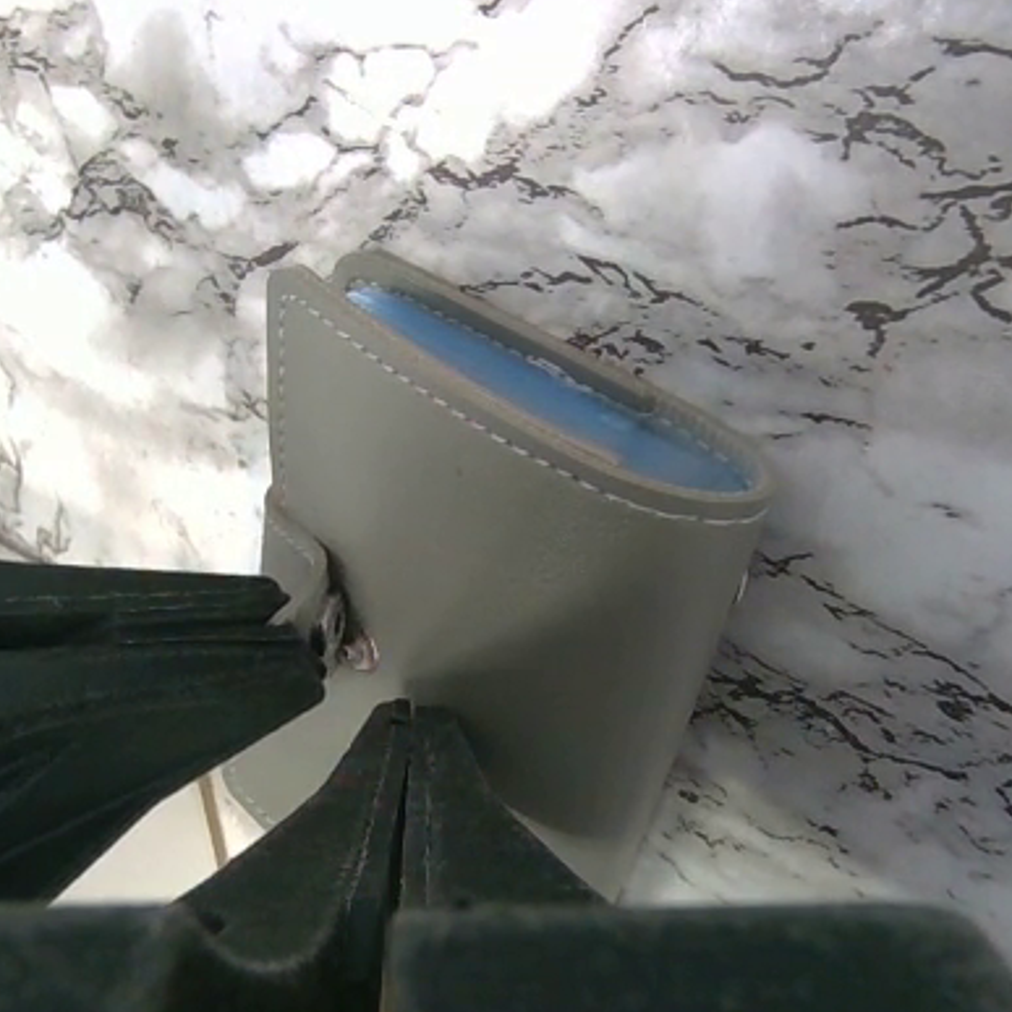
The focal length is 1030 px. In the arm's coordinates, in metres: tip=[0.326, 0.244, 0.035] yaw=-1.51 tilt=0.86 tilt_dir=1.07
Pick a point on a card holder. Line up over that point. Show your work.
Card holder: pixel (526, 521)
Spot straight below the gripper: (535, 665)
Error right in the picture ≈ 0.021 m
Error up in the picture ≈ 0.039 m
Picture right, in the arm's axes = (cos(yaw), sin(yaw)) = (cos(-1.51), sin(-1.51)) = (0.061, -0.998)
Picture up, in the arm's axes = (-sin(yaw), cos(yaw)) = (0.998, 0.061)
Move = error right × picture right + error up × picture up = 0.021 × (0.061, -0.998) + 0.039 × (0.998, 0.061) = (0.040, -0.019) m
New position = tip + move = (0.326, 0.244) + (0.040, -0.019) = (0.366, 0.225) m
Distance to move = √(0.040² + (-0.019)²) = 0.044 m
Lined up before moving (within 0.02 m)? 0.044 ≥ 0.02, so no
